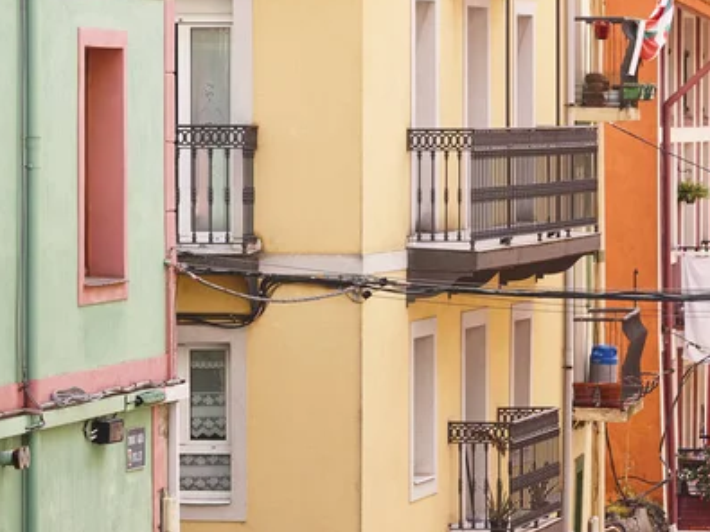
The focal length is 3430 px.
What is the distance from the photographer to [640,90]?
38.7 meters

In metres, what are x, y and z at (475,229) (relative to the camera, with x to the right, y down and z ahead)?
(1.13, -0.35, 32.17)

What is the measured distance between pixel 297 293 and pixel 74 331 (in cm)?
612

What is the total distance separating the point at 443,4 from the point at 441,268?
2.99 metres

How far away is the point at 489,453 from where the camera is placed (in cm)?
3402

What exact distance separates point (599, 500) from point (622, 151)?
602 centimetres

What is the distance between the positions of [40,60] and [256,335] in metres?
7.21

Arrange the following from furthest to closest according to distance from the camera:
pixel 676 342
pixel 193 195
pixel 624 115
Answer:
pixel 676 342 → pixel 624 115 → pixel 193 195

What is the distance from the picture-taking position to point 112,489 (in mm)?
25773

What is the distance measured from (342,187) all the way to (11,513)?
7.83 metres

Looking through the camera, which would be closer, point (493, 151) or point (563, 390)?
point (493, 151)

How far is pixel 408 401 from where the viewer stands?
3251 cm

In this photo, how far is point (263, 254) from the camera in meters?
30.8

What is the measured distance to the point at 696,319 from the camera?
45.7 m

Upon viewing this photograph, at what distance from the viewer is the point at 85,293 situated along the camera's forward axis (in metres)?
25.0

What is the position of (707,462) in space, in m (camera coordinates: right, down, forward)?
(4.69, 2.62, 45.65)

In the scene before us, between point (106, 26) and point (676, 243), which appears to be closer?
point (106, 26)

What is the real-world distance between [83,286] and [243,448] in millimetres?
6202

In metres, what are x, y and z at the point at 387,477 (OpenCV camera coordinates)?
(0.30, 1.96, 31.76)

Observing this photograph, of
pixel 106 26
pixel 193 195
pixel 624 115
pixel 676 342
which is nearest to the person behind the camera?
pixel 106 26

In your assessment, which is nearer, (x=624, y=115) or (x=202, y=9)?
(x=202, y=9)

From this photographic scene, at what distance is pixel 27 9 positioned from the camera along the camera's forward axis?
23861 millimetres

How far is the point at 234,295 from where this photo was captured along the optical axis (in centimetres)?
3062
